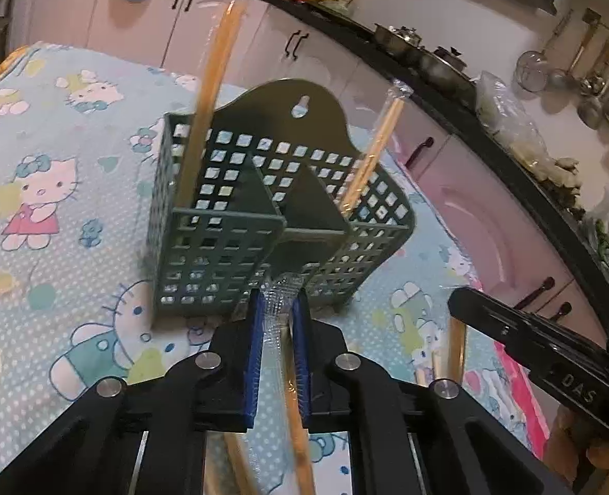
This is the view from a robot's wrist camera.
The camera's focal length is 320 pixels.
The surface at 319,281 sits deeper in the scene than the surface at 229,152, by 0.041 m.
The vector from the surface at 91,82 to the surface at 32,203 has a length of 0.263 m.
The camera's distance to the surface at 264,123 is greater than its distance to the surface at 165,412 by 0.139 m.
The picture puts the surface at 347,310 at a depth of 0.295 m.
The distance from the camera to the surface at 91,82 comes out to 0.341 m.
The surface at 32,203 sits 0.195 m from the camera.
